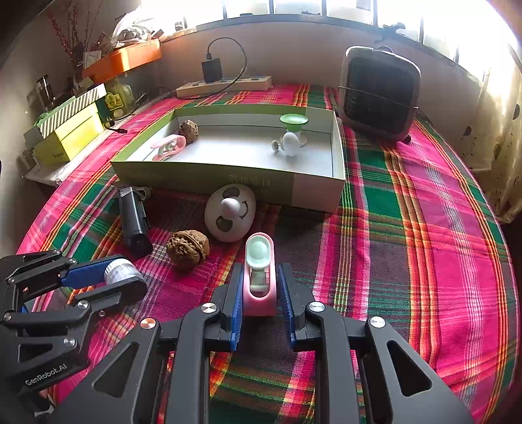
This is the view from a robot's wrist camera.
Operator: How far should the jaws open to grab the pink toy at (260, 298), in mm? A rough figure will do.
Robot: 17mm
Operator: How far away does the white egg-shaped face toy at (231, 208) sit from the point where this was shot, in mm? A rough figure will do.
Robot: 139mm
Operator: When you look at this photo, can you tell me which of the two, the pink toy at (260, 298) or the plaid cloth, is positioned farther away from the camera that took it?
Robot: The plaid cloth
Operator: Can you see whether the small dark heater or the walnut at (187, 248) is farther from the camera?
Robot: The small dark heater
